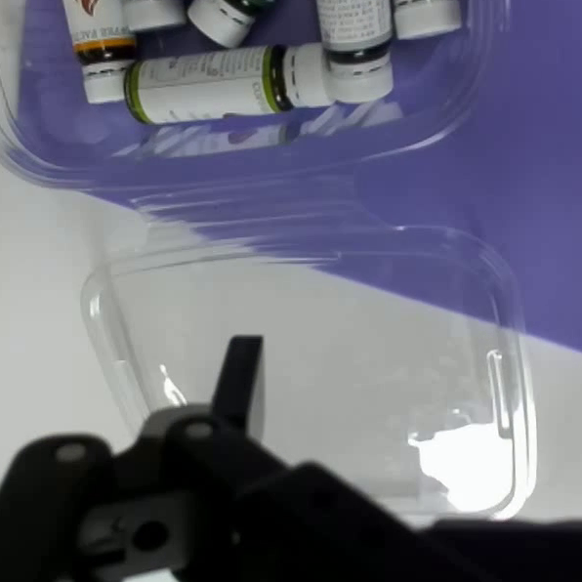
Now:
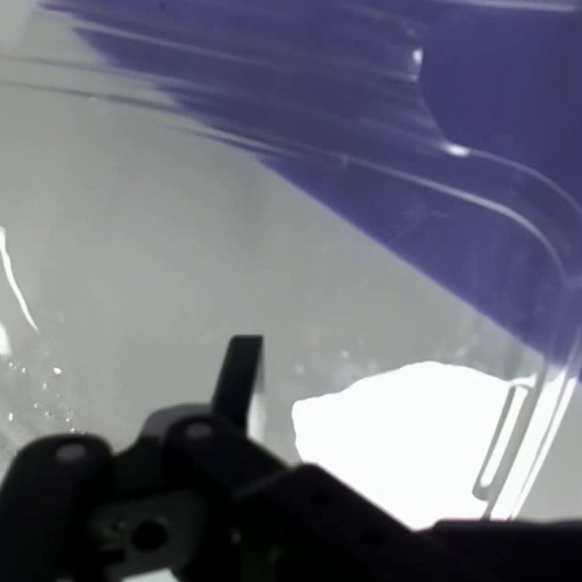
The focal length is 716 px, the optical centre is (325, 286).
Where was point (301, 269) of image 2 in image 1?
[339, 324]
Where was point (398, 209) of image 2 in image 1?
[381, 271]
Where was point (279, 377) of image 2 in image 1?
[349, 395]
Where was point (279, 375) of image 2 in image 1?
[348, 394]
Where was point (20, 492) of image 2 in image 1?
on the gripper
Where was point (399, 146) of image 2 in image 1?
[369, 236]
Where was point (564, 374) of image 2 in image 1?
[516, 334]
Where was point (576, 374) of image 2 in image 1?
[521, 337]
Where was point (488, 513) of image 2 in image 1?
[506, 443]
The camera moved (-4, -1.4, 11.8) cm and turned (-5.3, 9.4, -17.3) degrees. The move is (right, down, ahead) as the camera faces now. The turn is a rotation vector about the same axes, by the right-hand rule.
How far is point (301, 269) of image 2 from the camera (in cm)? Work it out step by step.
Match in image 1: (339, 324)
Lens distortion: small
Without the rotation = (339, 324) rotated by (5.3, -9.4, 17.3) degrees = (220, 243)
Disparity in x = 220 − 301 = -81 px
Pixels from centre = 220 − 325 = -105 px
Depth = (focal length × move right − pixels from centre × move ahead) / disparity = (716 × (-4) − (-105) × 11.8) / (-81) = (-2864 − (-1239)) / (-81) = -1625 / (-81) = 20.1 cm
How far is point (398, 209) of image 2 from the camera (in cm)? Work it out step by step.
Match in image 1: (381, 271)
Lens distortion: small
Without the rotation = (381, 271) rotated by (5.3, -9.4, 17.3) degrees = (277, 205)
Disparity in x = 277 − 398 = -121 px
Pixels from centre = 277 − 325 = -48 px
Depth = (focal length × move right − pixels from centre × move ahead) / disparity = (716 × (-4) − (-48) × 11.8) / (-121) = (-2864 − (-566.4)) / (-121) = -2297.6 / (-121) = 19.0 cm
